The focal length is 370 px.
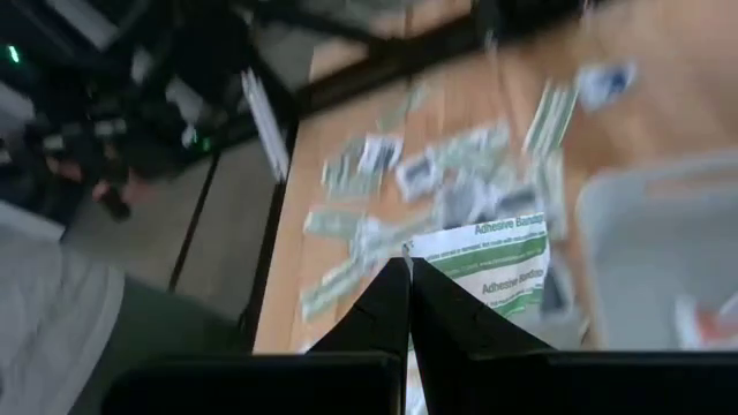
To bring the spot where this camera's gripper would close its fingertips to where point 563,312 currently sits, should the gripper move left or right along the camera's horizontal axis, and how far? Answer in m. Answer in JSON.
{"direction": "right", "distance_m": 0.132}

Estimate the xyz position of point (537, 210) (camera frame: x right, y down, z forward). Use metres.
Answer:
(0.145, 0.002, 0.334)

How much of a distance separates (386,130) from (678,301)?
1.136ft

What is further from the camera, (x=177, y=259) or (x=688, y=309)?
(x=177, y=259)

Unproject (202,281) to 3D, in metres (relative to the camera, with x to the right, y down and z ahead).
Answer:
(-0.868, 0.365, 1.849)

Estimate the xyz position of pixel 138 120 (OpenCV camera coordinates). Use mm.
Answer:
(-397, -147, 618)

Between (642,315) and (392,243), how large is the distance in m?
0.22

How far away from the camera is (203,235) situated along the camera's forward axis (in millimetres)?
2053

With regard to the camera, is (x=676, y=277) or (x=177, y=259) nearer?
(x=676, y=277)

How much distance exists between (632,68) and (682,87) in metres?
0.05

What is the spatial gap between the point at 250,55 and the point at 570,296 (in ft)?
1.56

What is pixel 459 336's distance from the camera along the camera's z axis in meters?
0.06

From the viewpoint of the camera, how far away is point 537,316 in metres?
0.29

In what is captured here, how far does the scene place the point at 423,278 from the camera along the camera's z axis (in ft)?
0.29

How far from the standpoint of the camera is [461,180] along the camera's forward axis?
1.272ft

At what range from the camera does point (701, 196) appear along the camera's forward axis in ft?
0.78

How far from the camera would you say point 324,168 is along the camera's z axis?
50.7cm

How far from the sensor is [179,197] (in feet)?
7.94

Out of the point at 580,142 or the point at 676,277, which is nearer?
the point at 676,277

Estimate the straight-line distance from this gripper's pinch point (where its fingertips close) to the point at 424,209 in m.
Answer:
0.29

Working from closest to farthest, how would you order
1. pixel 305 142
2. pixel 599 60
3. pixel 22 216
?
pixel 599 60 → pixel 305 142 → pixel 22 216

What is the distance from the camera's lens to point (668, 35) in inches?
14.35

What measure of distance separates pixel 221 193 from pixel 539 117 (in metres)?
2.10

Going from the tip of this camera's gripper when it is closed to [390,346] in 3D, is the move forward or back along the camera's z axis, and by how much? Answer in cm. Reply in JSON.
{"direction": "back", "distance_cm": 5.0}

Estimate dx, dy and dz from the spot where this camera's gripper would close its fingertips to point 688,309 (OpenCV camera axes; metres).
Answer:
(0.198, 0.049, 0.138)

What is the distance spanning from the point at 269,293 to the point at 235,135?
0.33 m

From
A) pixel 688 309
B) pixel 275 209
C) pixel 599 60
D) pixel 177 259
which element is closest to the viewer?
pixel 688 309
